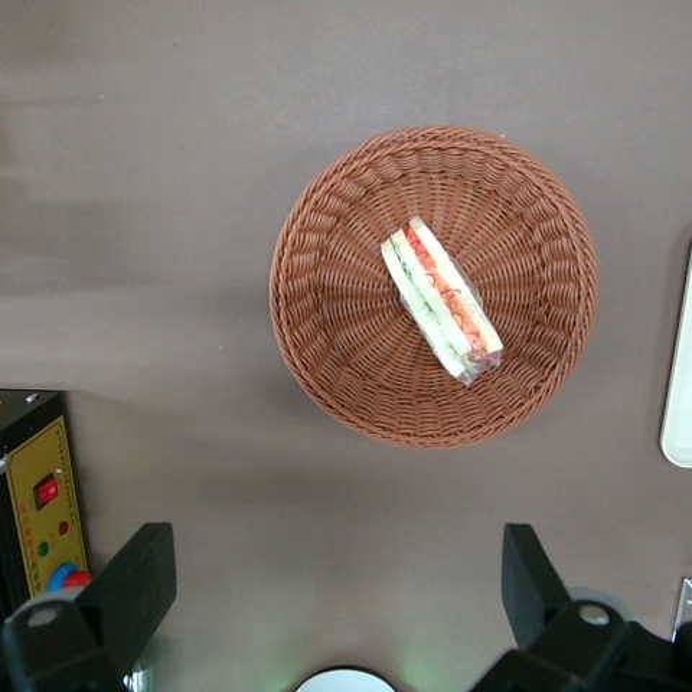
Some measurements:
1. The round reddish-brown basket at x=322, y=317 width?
0.291 metres
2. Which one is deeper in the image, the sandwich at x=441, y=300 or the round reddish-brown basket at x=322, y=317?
the round reddish-brown basket
